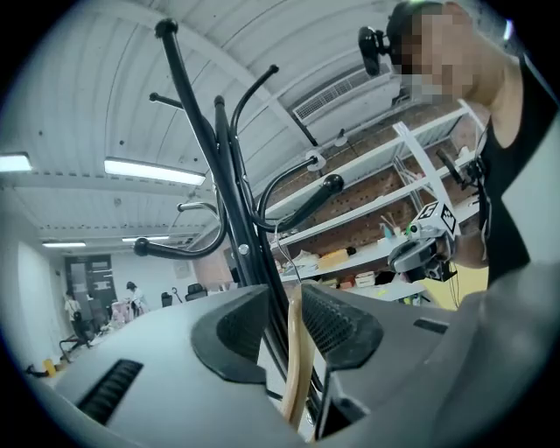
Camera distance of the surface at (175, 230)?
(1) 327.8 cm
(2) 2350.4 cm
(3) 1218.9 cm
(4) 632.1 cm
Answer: 1
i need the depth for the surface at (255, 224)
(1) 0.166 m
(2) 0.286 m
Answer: 1
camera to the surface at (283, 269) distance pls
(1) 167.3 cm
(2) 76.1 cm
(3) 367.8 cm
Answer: 1
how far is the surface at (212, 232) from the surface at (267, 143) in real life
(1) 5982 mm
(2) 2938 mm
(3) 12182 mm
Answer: 2
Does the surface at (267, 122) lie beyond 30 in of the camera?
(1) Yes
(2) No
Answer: 1
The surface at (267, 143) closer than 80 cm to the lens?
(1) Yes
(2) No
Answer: 2
